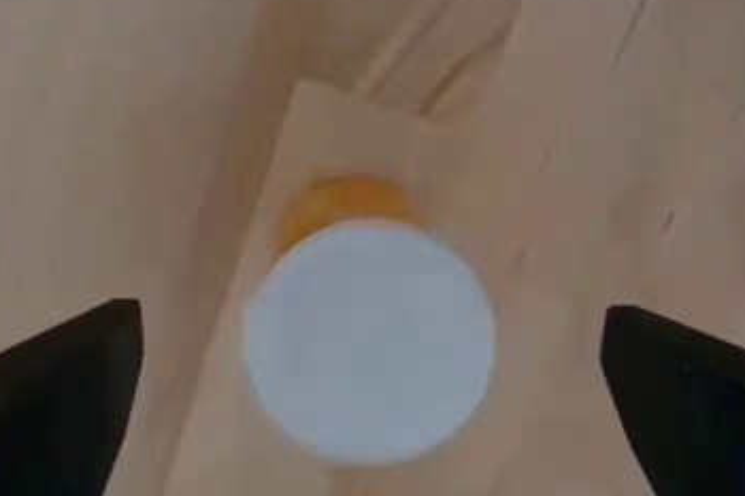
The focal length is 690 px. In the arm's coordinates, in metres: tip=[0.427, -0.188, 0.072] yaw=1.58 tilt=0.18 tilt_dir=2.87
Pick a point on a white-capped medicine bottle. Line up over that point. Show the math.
White-capped medicine bottle: pixel (371, 339)
Going straight down, the gripper lands at: (376, 319)
Offset right in the picture ≈ -0.001 m
Offset up in the picture ≈ -0.003 m
Picture right, in the arm's axes = (cos(yaw), sin(yaw)) = (cos(1.58), sin(1.58)) = (-0.009, 1.000)
Picture up, in the arm's axes = (-sin(yaw), cos(yaw)) = (-1.000, -0.009)
Move = offset right × picture right + offset up × picture up = -0.001 × (-0.009, 1.000) + (-0.003) × (-1.000, -0.009) = (0.003, -0.001) m
Target = tip + move = (0.427, -0.188) + (0.003, -0.001) = (0.430, -0.189) m
Distance to move = √(0.003² + (-0.001)²) = 0.003 m
Lined up before moving (within 0.02 m)? 0.003 < 0.02, so yes
